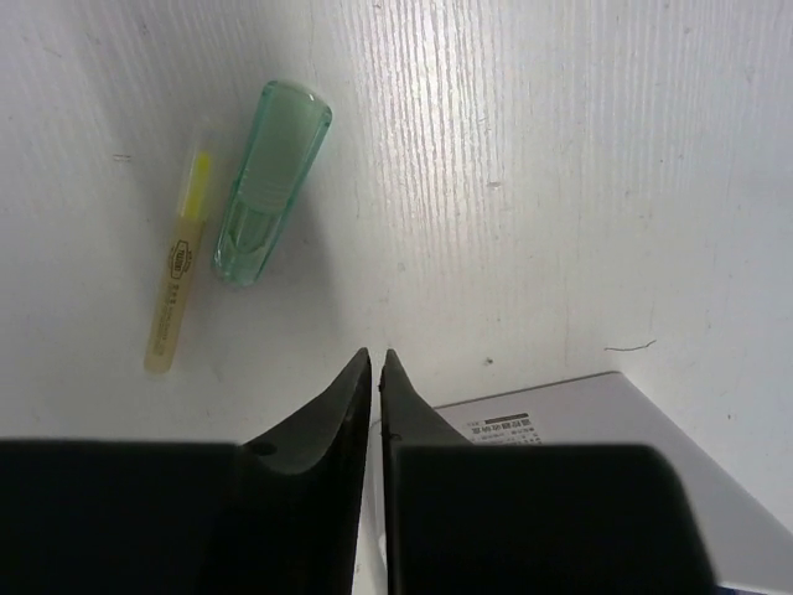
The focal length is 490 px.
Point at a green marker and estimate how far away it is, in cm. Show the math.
Position in the image: (293, 118)
Endpoints: (230, 283), (303, 88)
Apparent span = sqrt((303 - 230)^2 + (283 - 88)^2) = 208 px
Real span ≈ 8.3 cm
Depth = focal length * real span / apparent span = 490 * 8.3 / 208 = 19.6 cm
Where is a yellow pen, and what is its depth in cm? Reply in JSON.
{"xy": [193, 203], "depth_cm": 19.2}
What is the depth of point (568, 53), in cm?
19.1
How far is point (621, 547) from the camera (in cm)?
3.1
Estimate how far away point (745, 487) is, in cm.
31.4
